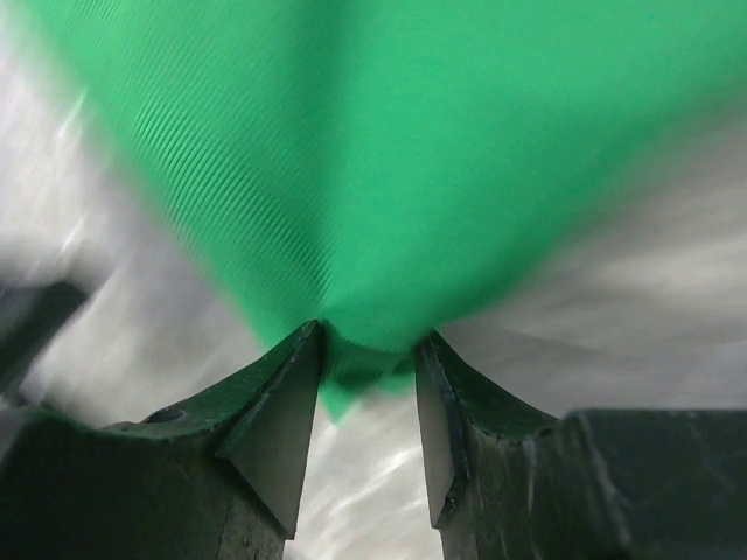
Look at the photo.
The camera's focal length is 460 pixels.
The green cloth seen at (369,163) sits 54 millimetres from the gripper's fingertips.
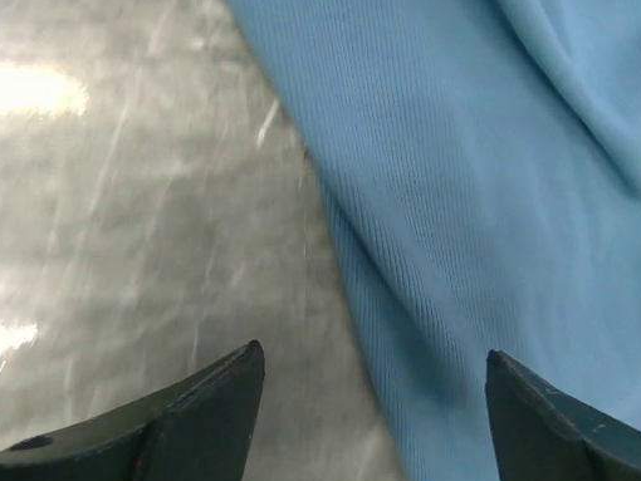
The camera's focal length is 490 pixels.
The fabric seen at (554,172) sits 113 millimetres from the gripper's fingertips.
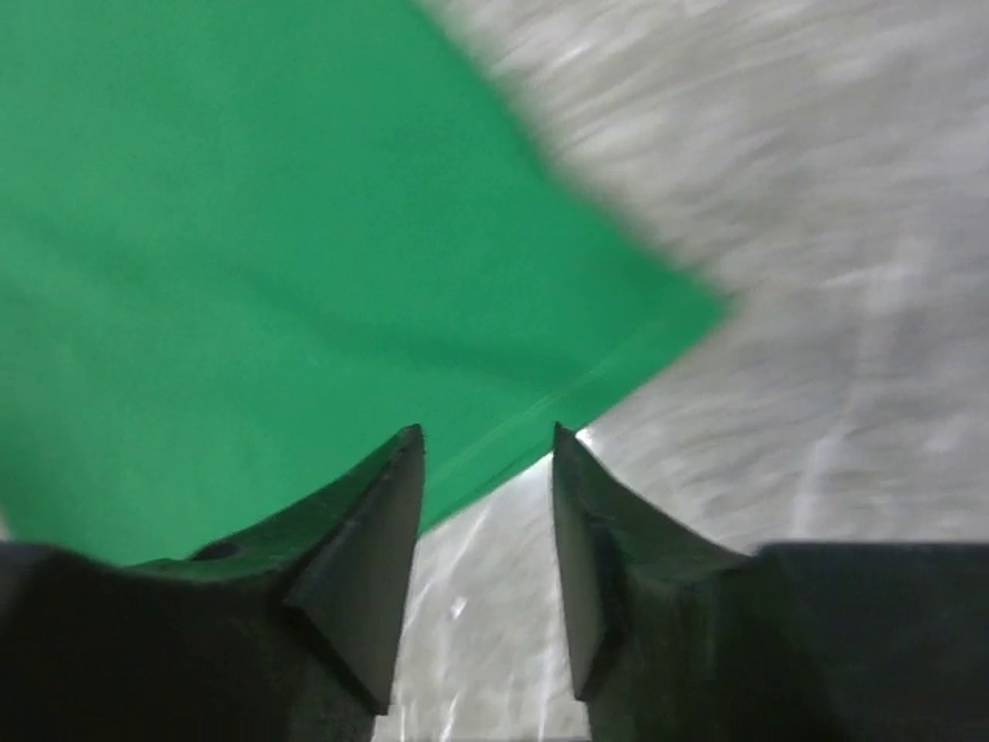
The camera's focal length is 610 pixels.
The green cloth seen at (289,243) sits 165 millimetres from the gripper's fingertips.
